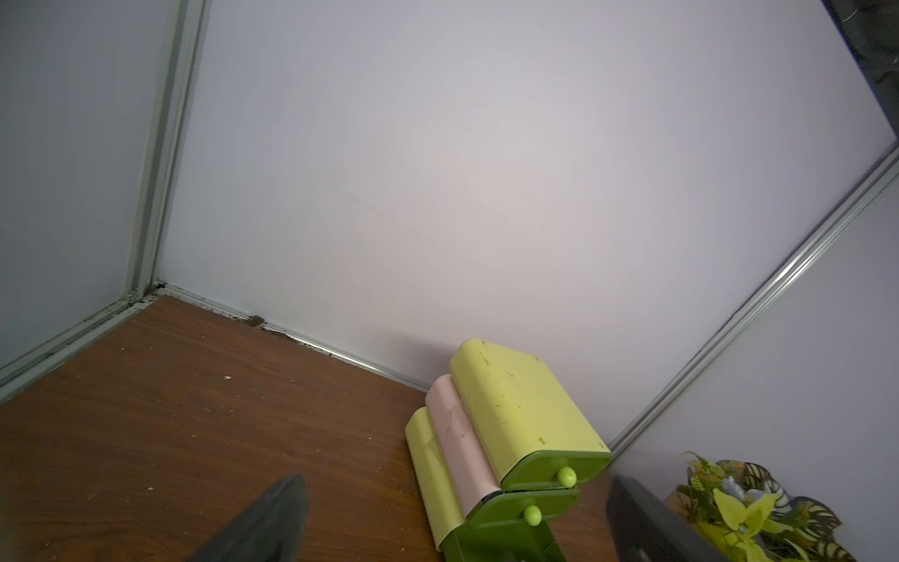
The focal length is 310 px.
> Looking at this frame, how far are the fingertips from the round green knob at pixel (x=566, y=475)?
37.5 cm
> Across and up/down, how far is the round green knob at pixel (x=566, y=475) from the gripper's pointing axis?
14.9 cm right / 27.7 cm down
